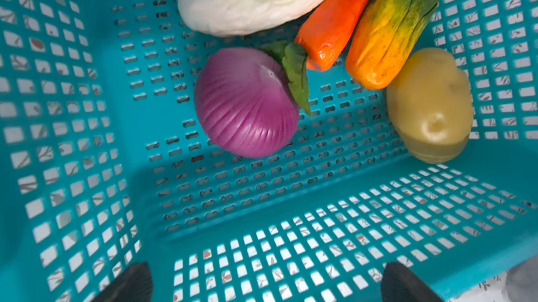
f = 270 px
### With image rows numbered from the top starting at zero, is the row number of the carrot located at column 326, row 32 larger than that of the purple onion located at column 247, row 110?
No.

### If the right side of the image is trimmed away right up to the gripper, is the carrot located at column 326, row 32 removed?
Yes.

### When the teal basket located at column 52, row 58 is dragged toward the photo's centre, which side of it leads, right or left?
Right.

### Would it be wrong to say the part of the teal basket located at column 52, row 58 is in the left half of the picture?
No.

